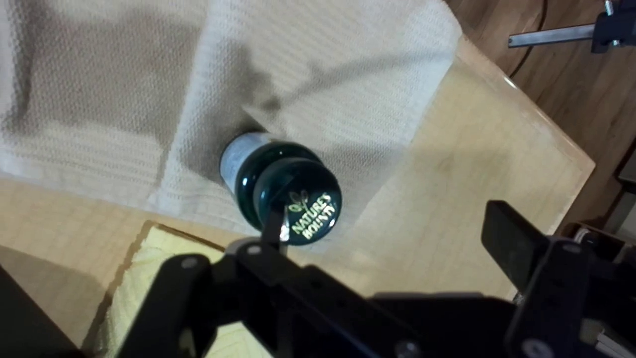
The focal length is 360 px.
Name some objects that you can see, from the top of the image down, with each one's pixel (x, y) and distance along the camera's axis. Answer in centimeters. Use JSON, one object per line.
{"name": "white cloth towel", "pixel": [138, 103], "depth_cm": 22.0}
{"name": "green supplement bottle", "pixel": [259, 170], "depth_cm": 18.8}
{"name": "yellow sponge cloth", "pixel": [161, 243], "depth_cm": 24.5}

